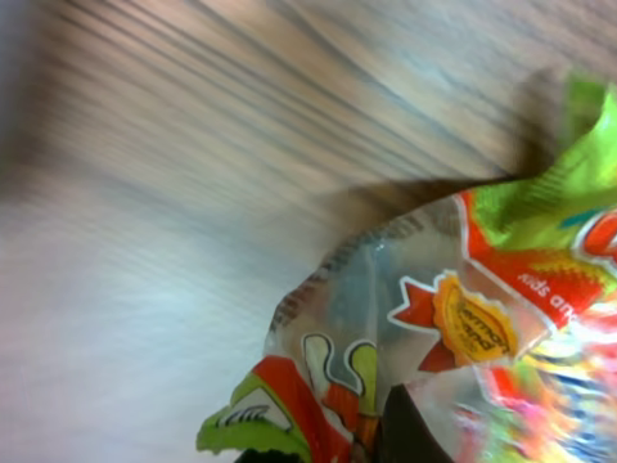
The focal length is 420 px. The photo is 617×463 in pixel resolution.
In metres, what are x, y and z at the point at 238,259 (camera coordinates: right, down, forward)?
(-0.025, 0.010, 0.154)

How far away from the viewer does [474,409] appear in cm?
17.1

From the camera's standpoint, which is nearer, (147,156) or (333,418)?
(333,418)

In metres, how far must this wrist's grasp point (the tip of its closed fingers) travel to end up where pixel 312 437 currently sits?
0.034

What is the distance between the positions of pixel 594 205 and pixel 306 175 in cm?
10.0

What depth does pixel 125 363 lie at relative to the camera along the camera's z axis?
171mm

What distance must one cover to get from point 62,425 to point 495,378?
0.181 m

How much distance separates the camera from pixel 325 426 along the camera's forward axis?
2.52 inches

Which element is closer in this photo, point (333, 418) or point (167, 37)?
point (333, 418)

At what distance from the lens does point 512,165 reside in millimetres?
137

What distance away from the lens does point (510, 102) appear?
5.15 inches

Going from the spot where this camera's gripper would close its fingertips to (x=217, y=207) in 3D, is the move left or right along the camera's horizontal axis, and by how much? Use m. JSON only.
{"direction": "left", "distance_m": 0.039}

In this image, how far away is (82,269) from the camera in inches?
6.21

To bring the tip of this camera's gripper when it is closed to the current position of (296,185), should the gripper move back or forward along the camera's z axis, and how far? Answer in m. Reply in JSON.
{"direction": "forward", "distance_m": 0.049}

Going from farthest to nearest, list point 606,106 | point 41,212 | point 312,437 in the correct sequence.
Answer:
point 41,212 > point 606,106 > point 312,437

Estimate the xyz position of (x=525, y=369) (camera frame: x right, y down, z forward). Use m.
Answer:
(0.089, 0.057, 0.164)

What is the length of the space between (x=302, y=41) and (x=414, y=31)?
35 millimetres

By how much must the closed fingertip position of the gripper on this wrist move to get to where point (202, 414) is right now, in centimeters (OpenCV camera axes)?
(-5.2, 4.2, 8.3)

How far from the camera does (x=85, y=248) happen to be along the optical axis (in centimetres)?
15.5

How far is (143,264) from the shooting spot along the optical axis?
15.6cm

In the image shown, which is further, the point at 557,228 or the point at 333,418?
the point at 557,228

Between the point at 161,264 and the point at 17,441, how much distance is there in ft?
0.353

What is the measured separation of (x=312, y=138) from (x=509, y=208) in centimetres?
7.2

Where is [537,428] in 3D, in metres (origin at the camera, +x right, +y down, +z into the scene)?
(0.101, 0.087, 0.175)

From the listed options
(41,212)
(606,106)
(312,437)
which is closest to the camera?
(312,437)

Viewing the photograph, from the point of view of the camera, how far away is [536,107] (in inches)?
5.15

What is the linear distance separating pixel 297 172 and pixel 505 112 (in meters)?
0.072
